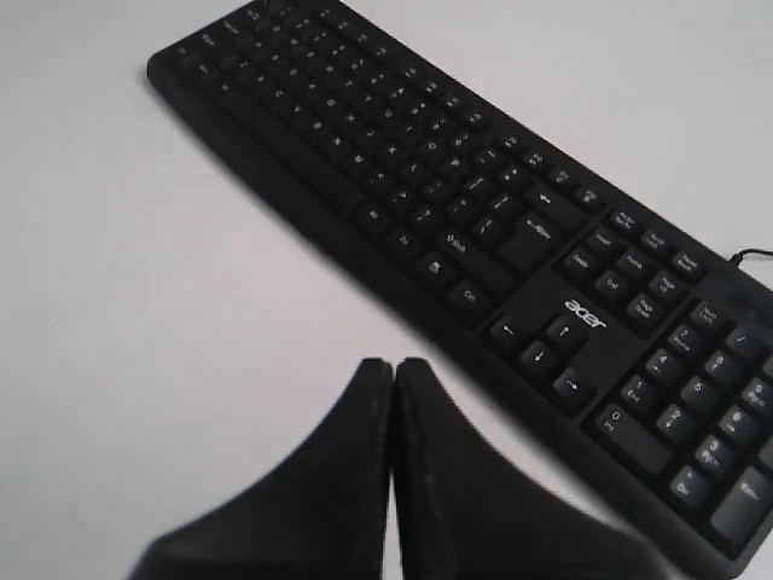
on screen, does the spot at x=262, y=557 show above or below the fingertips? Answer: Below
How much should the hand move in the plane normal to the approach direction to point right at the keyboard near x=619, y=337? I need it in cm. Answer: Right by 11 cm, down by 6 cm
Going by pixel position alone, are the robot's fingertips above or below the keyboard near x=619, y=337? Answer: Below
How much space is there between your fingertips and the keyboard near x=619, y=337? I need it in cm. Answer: About 21 cm
